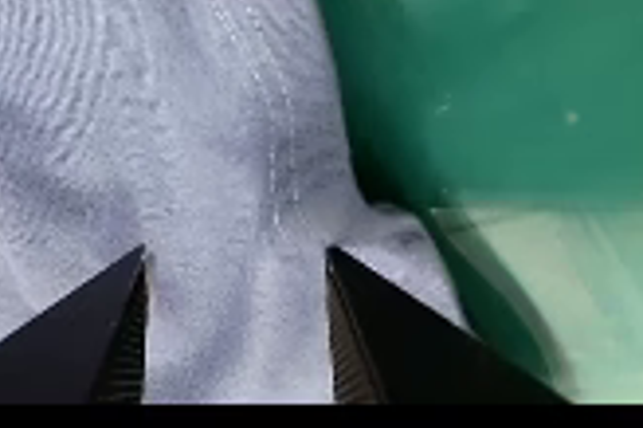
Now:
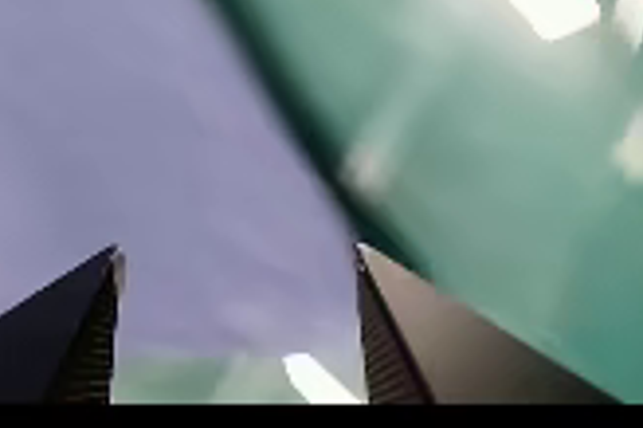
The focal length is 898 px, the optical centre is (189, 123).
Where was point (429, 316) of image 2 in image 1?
on the gripper
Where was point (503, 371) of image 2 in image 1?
on the gripper
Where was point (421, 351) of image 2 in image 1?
on the gripper
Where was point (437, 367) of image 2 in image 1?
on the gripper
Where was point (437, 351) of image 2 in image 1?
on the gripper
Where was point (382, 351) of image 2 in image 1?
on the gripper
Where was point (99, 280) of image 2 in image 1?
on the gripper
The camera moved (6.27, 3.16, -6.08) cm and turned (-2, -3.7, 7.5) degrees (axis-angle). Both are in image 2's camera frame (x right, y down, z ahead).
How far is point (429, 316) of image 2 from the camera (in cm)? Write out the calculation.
Match in image 1: it moves with the camera, so can't triangulate
Depth ~ 15.5 cm
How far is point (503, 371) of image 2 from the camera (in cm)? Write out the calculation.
Match in image 1: it moves with the camera, so can't triangulate
Depth ~ 13.3 cm
